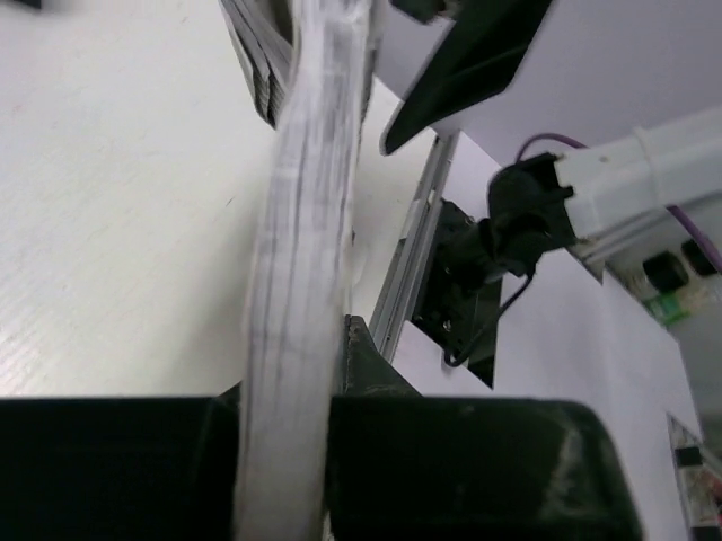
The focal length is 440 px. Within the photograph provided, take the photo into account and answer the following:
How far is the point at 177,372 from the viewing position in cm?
27.4

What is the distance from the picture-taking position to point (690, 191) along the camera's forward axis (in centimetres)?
34.6

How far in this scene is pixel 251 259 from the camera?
0.347 m

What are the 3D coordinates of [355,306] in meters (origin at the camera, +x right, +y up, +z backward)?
(0.003, -0.027, -0.392)

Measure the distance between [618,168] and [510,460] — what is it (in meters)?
0.394

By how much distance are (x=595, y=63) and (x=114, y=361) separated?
0.643 metres

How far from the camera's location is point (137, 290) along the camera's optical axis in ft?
0.924

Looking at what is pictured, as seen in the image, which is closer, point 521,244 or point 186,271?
point 186,271

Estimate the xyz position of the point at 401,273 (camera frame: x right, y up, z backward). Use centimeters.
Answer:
(4.9, 0.2, -44.7)

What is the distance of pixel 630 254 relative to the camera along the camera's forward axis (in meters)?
0.794

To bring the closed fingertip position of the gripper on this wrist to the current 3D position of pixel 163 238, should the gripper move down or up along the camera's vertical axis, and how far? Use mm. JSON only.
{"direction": "up", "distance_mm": 42}

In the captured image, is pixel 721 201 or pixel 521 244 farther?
pixel 721 201

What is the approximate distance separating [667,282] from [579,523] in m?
0.922

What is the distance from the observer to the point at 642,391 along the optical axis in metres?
0.660

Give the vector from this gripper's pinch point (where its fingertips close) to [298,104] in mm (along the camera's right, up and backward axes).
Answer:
(-2, 41, 86)

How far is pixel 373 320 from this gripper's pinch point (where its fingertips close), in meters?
0.250

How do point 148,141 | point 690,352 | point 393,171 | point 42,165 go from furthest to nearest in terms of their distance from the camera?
point 690,352 > point 393,171 > point 148,141 > point 42,165

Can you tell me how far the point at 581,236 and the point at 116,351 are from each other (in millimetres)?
371

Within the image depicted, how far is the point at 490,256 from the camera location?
43.6 cm

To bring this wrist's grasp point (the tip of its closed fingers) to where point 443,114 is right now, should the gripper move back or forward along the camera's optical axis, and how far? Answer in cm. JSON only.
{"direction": "forward", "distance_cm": 5.4}

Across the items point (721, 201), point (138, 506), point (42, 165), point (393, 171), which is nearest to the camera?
point (138, 506)

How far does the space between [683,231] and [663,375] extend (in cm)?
24.6

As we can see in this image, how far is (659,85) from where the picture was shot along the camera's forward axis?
0.570 metres

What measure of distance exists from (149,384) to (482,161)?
0.577 m

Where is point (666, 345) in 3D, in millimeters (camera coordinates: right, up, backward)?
(582, -131, -813)

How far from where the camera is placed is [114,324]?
0.264 m
